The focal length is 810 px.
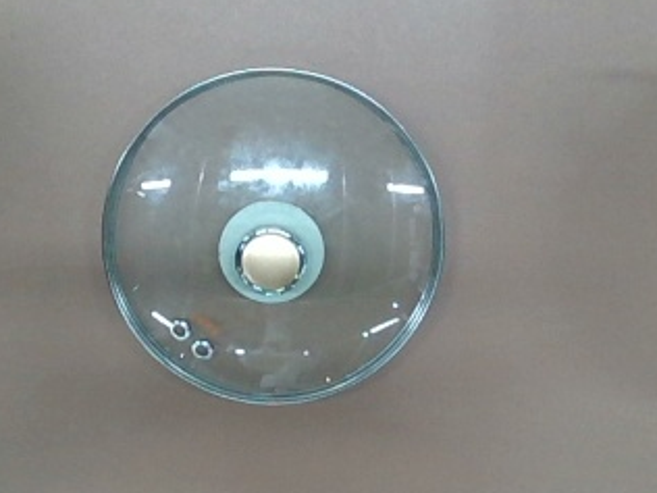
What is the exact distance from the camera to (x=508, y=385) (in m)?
0.598

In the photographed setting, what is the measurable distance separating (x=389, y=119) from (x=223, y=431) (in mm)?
256

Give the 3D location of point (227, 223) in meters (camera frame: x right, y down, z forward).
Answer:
(-0.071, -0.016, 0.561)

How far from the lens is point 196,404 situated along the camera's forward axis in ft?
1.927

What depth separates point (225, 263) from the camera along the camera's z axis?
52.9 cm

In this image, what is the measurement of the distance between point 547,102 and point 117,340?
0.345 meters

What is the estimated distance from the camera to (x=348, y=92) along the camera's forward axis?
0.551 metres

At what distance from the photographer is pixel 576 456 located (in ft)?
2.004

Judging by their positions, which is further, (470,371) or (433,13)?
(470,371)

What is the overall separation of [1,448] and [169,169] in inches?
9.66

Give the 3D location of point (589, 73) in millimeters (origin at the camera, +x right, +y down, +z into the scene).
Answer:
(177, -117, 559)

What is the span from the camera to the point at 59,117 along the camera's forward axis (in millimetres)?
542

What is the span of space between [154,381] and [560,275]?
0.991ft

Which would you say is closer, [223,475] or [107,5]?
[107,5]

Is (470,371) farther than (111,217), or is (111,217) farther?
(470,371)

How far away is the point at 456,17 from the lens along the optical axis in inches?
21.52

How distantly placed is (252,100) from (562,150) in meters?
0.217

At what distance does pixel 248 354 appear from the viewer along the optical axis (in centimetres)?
58.2

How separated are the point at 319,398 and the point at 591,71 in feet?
0.969

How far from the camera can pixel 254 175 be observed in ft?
1.827

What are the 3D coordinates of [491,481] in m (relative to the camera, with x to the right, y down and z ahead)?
(0.122, 0.177, 0.611)
